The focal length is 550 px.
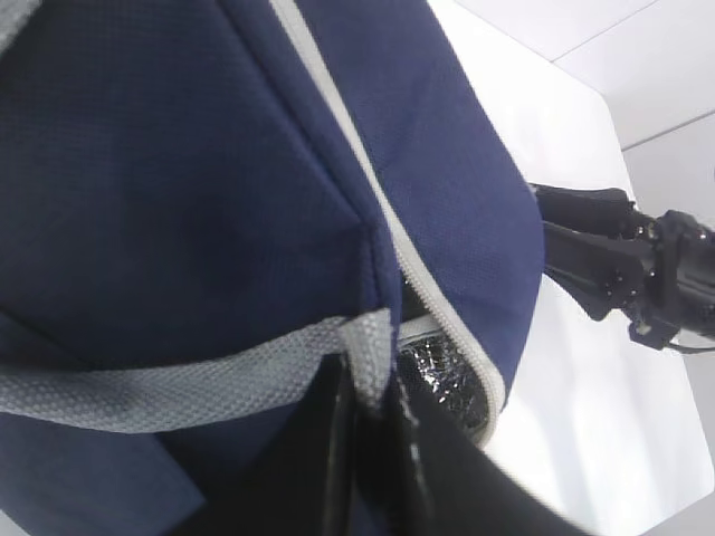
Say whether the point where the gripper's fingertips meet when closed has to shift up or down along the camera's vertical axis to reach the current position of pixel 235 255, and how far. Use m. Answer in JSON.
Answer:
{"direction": "up", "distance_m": 0.034}

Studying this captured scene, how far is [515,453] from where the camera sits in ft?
1.564

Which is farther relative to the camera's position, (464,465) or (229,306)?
(229,306)

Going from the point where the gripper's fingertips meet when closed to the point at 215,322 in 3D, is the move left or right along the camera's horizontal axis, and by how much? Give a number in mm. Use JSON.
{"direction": "left", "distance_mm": 35}

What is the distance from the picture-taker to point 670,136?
903mm

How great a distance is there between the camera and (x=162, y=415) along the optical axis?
11.9cm

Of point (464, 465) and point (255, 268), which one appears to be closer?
point (464, 465)

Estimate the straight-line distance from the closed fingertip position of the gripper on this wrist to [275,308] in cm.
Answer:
3.1

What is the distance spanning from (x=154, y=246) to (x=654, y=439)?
0.727 metres

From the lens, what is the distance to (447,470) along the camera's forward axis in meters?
0.080

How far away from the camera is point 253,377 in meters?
0.120

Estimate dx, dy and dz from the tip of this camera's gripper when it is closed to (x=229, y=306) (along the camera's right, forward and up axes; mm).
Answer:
(-32, 5, 22)

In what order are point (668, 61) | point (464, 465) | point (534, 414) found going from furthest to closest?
point (668, 61)
point (534, 414)
point (464, 465)

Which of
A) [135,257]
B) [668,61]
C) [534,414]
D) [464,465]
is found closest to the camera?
[464,465]

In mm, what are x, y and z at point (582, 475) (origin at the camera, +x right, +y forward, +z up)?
(220, 542, -220)

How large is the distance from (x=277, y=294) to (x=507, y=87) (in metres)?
0.608

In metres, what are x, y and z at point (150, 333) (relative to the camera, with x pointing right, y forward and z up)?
(-0.048, 0.127, -0.019)

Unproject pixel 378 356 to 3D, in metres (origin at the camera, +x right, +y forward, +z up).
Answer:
(0.004, 0.106, -0.021)

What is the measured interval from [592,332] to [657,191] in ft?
1.269

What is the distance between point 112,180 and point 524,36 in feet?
2.331

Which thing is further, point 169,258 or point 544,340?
point 544,340

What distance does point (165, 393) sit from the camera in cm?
12.1

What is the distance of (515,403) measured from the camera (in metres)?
0.496

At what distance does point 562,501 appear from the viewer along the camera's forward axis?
1.658 ft

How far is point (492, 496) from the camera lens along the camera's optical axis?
7.3 cm

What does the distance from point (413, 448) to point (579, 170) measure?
733mm
